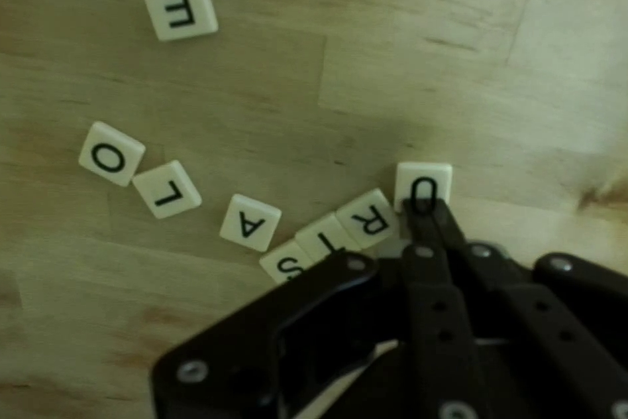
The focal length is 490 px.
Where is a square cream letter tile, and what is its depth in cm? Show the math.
Position in the image: (424, 183)
Edge pixels: (395, 186), (451, 188)
Span in the image = sqrt((451 - 395)^2 + (188 - 186)^2) = 56 px
True span: about 1.9 cm
Distance from the camera = focal length * true span / span in the image = 490 * 1.9 / 56 = 16.6 cm
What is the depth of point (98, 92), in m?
0.163
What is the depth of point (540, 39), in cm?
14.5
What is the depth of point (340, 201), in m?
0.177
